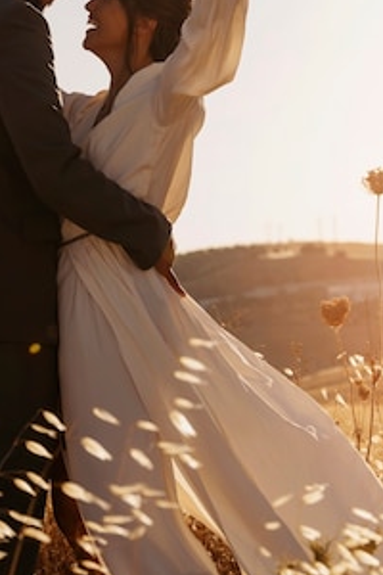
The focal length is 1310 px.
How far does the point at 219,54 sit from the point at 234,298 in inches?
1823

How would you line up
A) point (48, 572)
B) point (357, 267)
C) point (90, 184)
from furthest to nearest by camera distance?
point (357, 267)
point (48, 572)
point (90, 184)

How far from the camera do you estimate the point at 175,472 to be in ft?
11.5

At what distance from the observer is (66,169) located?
324 centimetres

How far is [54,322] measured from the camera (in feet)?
11.3

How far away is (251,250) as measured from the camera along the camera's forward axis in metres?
60.5

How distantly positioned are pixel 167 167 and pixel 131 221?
0.27 m

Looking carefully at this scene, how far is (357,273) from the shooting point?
182 feet

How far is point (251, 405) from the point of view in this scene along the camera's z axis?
346 centimetres

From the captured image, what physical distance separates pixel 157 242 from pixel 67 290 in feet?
0.93

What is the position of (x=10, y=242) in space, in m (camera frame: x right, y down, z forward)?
(-0.47, -0.12, 3.40)

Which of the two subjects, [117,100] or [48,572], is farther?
[48,572]

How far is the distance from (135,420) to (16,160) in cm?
75

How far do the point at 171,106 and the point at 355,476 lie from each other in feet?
3.59

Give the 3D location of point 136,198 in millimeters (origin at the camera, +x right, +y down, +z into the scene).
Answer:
(-141, -230, 3381)

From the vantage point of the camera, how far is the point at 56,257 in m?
3.51

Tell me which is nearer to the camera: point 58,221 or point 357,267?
point 58,221

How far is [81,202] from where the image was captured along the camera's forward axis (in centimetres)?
326

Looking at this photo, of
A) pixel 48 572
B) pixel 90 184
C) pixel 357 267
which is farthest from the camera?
pixel 357 267

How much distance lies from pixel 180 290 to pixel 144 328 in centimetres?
17

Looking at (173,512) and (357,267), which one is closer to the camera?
(173,512)

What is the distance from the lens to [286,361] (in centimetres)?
3897

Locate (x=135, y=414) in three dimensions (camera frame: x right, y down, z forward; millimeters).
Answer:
(-148, 333, 3441)
